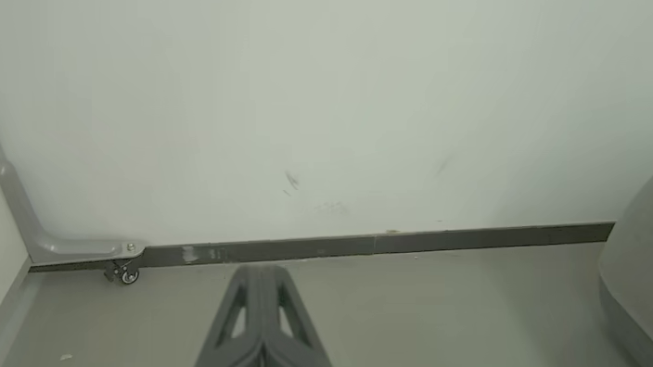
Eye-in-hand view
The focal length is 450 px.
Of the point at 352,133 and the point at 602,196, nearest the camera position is the point at 352,133.
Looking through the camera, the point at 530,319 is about 81.5 cm away.
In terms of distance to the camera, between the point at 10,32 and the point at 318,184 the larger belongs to the point at 318,184.
